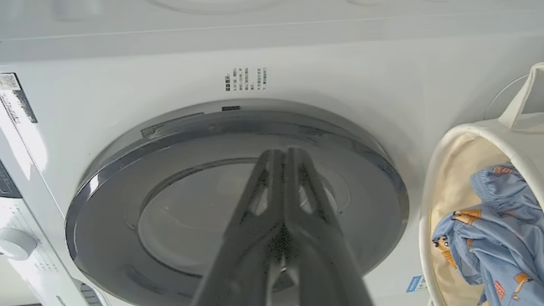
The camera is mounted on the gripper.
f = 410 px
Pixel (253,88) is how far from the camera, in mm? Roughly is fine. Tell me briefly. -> The range from the camera to pixel (253,88) is 462mm.
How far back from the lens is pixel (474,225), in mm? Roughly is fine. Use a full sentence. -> The distance between the camera and pixel (474,225) comes out to 483mm.
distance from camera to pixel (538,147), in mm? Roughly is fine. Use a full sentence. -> Seen from the camera, pixel (538,147) lies at a depth of 404mm.
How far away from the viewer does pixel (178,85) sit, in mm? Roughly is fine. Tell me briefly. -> From the lens, pixel (178,85) is about 447mm away.
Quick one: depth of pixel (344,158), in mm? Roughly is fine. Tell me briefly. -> The camera sees pixel (344,158) at a depth of 509mm.
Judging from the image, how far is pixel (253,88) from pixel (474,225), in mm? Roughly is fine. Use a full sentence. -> The actual distance between pixel (253,88) and pixel (474,225) is close to 300mm.
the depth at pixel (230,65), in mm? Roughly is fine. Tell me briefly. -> Looking through the camera, pixel (230,65) is about 437mm away.
